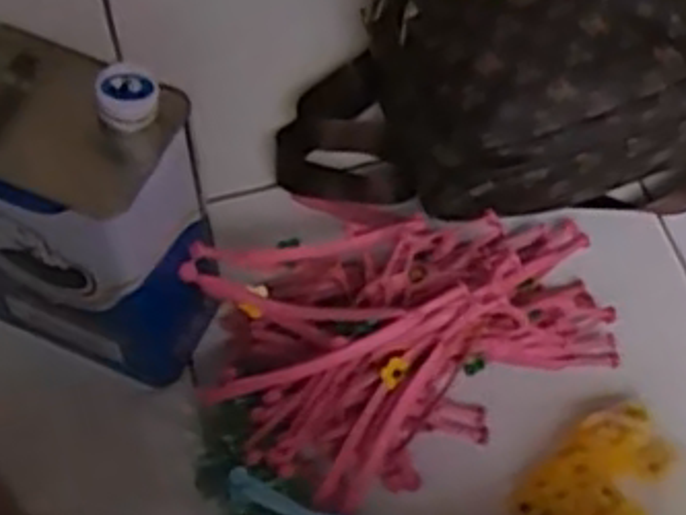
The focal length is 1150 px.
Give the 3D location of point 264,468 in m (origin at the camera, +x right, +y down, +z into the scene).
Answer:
(-0.053, 0.144, 0.782)

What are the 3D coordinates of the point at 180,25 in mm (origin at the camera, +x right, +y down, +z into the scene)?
(-168, -239, 1177)

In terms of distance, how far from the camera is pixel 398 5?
913mm

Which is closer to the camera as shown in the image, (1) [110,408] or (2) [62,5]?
(1) [110,408]

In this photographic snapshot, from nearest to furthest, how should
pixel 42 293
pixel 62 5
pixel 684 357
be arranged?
pixel 42 293 < pixel 684 357 < pixel 62 5

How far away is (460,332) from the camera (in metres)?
0.819

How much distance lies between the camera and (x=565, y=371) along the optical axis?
0.853 m

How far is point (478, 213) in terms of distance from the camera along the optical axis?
87.2 centimetres

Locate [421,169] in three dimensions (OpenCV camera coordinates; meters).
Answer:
(0.060, -0.068, 0.892)

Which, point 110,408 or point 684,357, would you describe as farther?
point 684,357

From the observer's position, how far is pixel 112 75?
67.1 cm

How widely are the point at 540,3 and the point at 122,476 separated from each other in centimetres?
45.8

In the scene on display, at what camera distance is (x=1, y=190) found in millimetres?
689

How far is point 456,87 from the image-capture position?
0.861m

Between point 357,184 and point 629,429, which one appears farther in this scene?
point 357,184

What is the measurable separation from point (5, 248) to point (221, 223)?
0.222 metres

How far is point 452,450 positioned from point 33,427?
0.299 metres

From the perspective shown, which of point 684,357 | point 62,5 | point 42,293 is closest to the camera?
point 42,293

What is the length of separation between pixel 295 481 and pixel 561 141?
30.8cm

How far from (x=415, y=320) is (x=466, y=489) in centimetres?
12.9

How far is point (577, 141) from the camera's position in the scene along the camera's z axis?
2.753 feet

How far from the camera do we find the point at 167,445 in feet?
2.617

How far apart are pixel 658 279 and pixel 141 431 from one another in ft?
1.366
